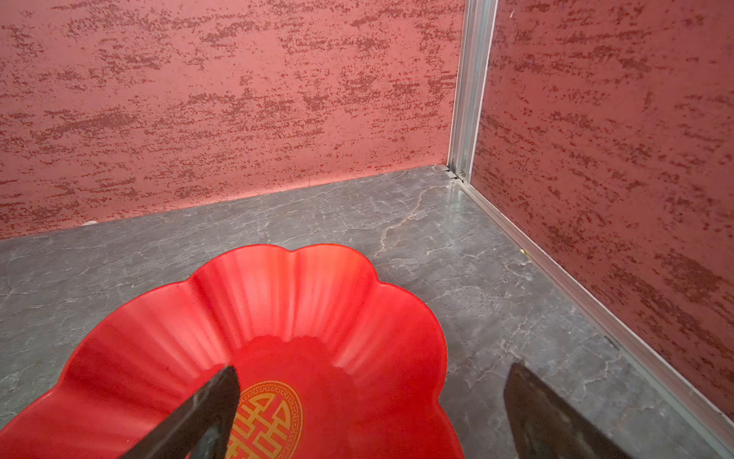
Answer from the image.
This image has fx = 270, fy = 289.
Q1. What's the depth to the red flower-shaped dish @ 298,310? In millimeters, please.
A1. about 245 mm

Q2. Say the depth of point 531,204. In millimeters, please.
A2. about 376 mm

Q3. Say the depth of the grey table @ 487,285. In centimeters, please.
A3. about 26.8 cm

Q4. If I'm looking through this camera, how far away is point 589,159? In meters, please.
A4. about 0.285 m

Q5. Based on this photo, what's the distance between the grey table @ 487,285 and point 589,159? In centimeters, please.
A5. about 16.7 cm

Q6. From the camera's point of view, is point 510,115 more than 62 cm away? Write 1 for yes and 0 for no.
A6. 0

